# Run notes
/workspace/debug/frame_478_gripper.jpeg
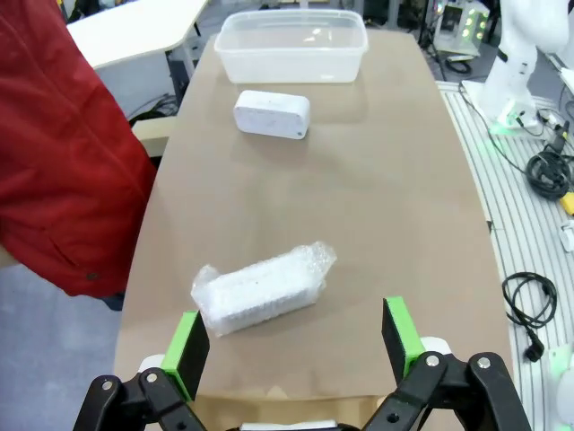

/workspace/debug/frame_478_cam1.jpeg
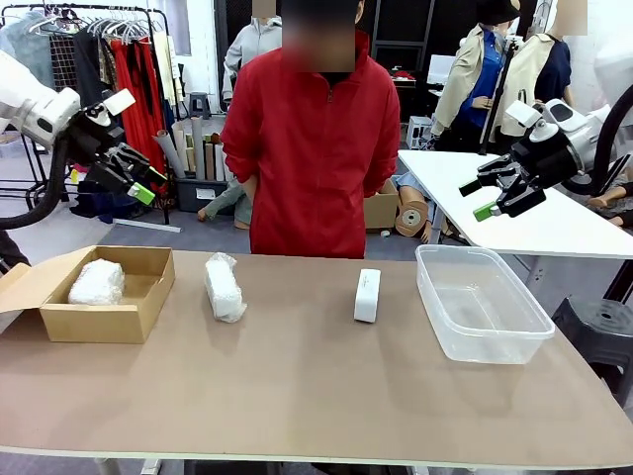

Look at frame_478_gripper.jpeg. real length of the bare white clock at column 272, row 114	5 in
